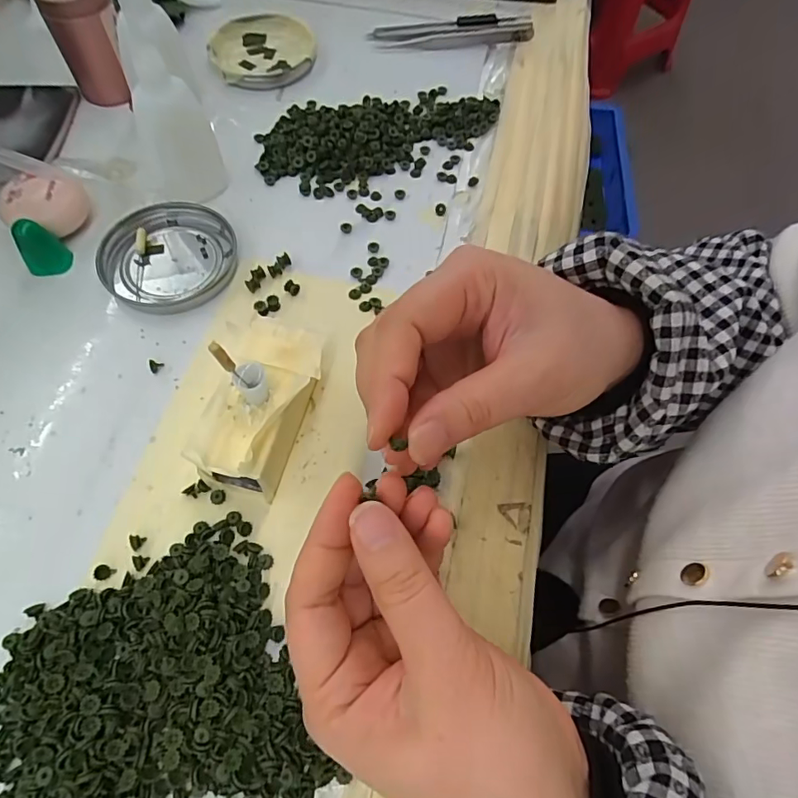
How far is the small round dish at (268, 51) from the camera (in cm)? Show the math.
Edges: (207, 51), (316, 51)
Real size ≈ 8.4 cm
Apparent size = 316 - 207 = 109 px
Focal length ≈ 500 px
Distance = focal length · real size / apparent size = 500 · 8.4 / 109 = 38.5 cm
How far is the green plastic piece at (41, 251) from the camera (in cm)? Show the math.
Edges: (17, 220), (62, 274)
Real size ≈ 4.1 cm
Apparent size = √((62 - 17)² + (274 - 220)²) = 70 px
Distance = focal length · real size / apparent size = 500 · 4.1 / 70 = 29.3 cm
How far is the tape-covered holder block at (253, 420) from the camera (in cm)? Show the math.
Edges: (274, 321), (226, 485)
Real size ≈ 8.4 cm
Apparent size = √((274 - 226)² + (485 - 321)²) = 171 px
Distance = focal length · real size / apparent size = 500 · 8.4 / 171 = 24.6 cm
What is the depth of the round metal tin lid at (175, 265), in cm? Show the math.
Edges: (95, 258), (238, 258)
Real size ≈ 8.6 cm
Apparent size = 238 - 95 = 143 px
Distance = focal length · real size / apparent size = 500 · 8.6 / 143 = 30.1 cm
